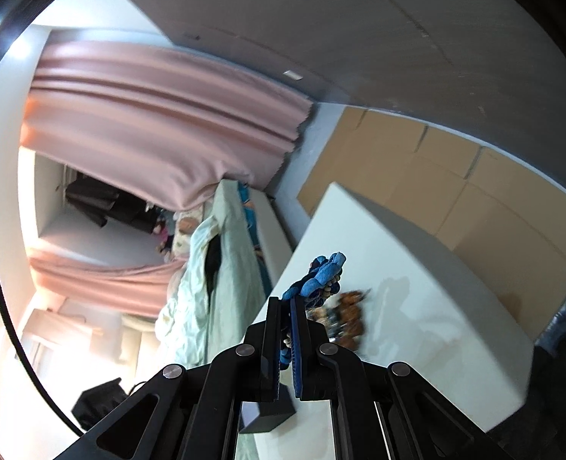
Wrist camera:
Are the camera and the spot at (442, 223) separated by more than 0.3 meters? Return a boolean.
true

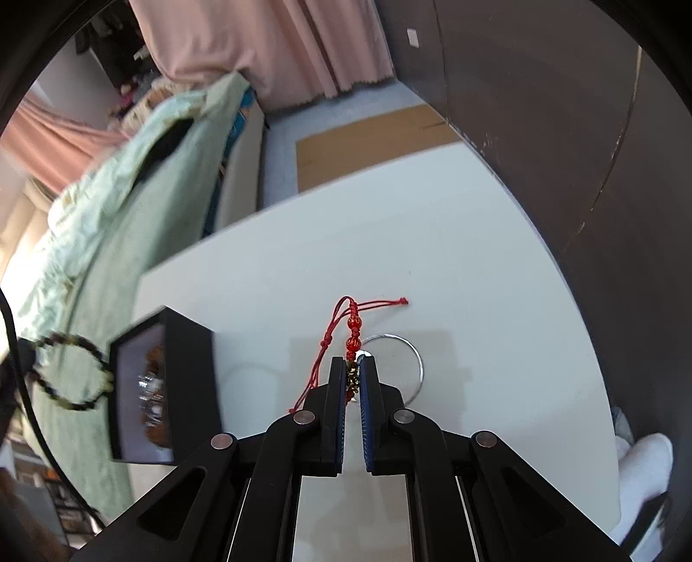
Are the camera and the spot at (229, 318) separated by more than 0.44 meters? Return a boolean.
false

